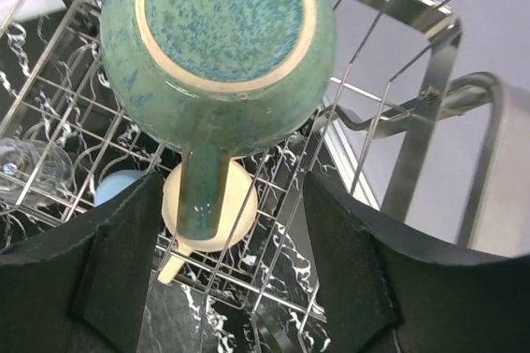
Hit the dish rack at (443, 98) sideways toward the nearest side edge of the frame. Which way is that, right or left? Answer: right
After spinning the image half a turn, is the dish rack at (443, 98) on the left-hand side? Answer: yes
